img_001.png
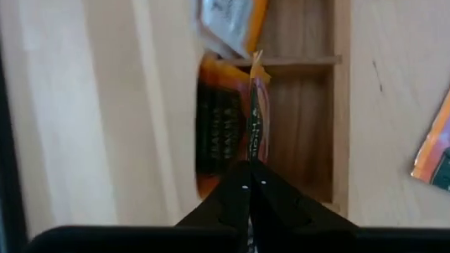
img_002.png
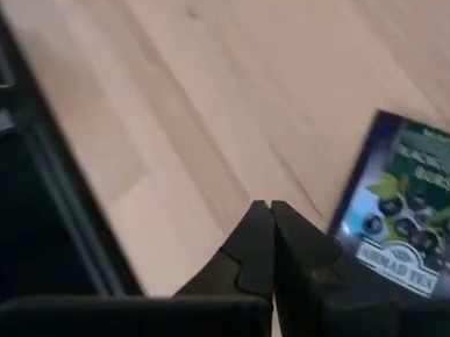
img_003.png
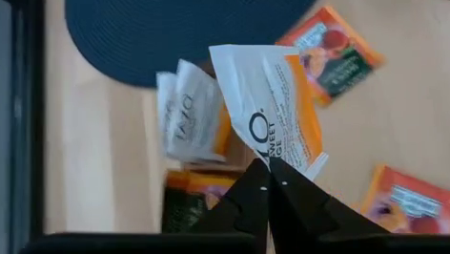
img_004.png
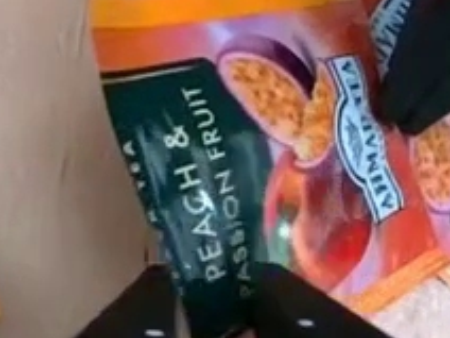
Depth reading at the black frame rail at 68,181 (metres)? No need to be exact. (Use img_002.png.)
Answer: Looks like 0.25 m.
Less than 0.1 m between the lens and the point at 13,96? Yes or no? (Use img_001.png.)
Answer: no
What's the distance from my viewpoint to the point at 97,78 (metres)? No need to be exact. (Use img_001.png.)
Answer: Approximately 0.23 m.
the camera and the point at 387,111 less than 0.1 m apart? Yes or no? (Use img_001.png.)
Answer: no
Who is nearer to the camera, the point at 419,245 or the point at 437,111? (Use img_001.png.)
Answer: I'd say the point at 419,245.
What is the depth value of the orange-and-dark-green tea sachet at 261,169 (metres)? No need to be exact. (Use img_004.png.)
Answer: 0.12 m from the camera.
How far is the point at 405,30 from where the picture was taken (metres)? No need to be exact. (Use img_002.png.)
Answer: Roughly 0.15 m.
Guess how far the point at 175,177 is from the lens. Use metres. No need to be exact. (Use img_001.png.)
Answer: Its depth is about 0.21 m.
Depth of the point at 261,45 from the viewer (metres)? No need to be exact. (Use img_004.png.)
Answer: It's 0.12 m away.
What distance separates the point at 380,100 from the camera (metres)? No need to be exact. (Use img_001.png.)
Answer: About 0.18 m.
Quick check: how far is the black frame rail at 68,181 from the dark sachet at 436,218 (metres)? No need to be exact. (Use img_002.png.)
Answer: Just about 0.21 m.
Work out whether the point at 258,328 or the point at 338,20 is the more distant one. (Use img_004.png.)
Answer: The point at 338,20 is the more distant one.
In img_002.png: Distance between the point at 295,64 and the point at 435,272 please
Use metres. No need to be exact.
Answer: Approximately 0.11 m.
